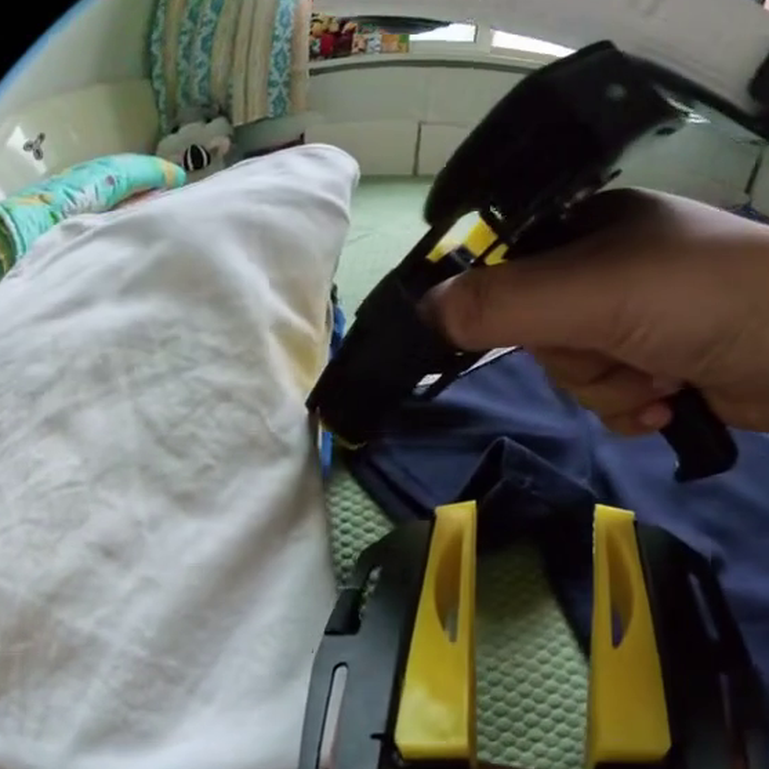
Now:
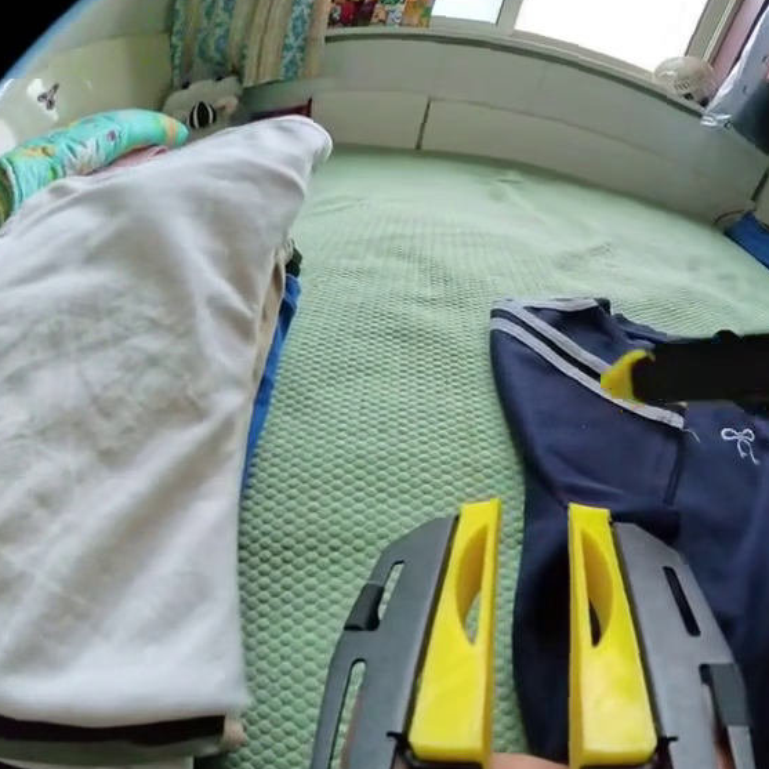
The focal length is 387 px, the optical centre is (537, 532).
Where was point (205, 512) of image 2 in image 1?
[305, 555]
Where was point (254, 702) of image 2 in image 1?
hidden
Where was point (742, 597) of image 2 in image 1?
out of view
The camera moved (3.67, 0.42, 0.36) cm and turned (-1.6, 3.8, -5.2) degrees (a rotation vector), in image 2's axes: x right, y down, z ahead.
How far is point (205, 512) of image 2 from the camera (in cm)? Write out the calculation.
Match in image 1: (305, 555)
Lens distortion: too large to triangulate
Depth by eye ≈ 12.0 cm
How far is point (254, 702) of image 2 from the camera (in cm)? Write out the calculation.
Match in image 1: hidden, so can't triangulate
Depth by eye ≈ 15.8 cm
